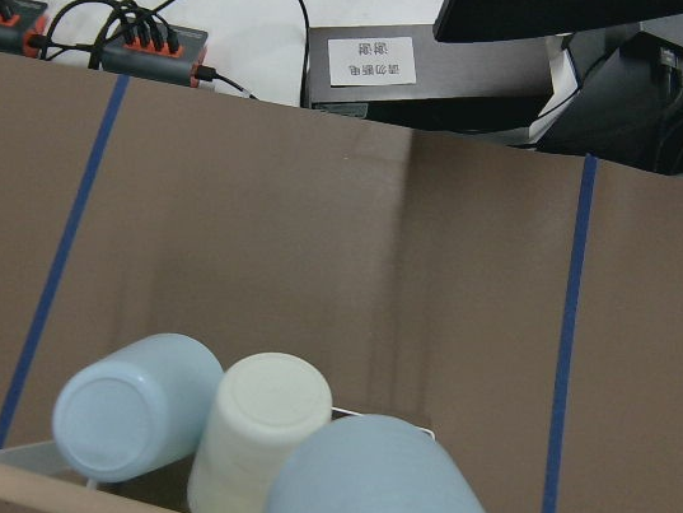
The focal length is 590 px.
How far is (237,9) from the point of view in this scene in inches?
25.03

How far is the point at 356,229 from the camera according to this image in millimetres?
472

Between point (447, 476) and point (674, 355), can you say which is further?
point (674, 355)

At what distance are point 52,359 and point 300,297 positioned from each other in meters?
0.190

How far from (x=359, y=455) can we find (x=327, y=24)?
0.558 metres

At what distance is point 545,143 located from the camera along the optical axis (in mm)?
583

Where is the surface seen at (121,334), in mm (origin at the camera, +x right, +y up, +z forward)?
(-167, -59, 447)

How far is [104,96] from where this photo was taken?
0.494 metres

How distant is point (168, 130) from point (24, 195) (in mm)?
125

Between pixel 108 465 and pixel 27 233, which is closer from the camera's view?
pixel 108 465

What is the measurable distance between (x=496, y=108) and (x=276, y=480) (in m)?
0.466

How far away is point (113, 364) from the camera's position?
283 mm

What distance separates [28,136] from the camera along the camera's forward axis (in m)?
0.483

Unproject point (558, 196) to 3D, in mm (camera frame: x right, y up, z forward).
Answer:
(179, 49, 483)

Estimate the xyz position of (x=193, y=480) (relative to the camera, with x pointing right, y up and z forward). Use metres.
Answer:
(-0.079, -0.120, 0.316)

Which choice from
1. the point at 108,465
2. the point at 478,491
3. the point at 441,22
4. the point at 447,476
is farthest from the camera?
the point at 441,22

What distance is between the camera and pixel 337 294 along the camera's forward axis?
1.505 feet

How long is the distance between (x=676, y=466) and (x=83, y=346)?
0.449m

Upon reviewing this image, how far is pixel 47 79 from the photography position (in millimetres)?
496

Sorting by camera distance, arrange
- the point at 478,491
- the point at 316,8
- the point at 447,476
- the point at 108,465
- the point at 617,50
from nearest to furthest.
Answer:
the point at 447,476 → the point at 108,465 → the point at 478,491 → the point at 617,50 → the point at 316,8

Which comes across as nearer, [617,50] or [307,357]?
[307,357]

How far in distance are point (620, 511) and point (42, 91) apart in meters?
0.561

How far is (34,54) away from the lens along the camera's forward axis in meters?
0.595
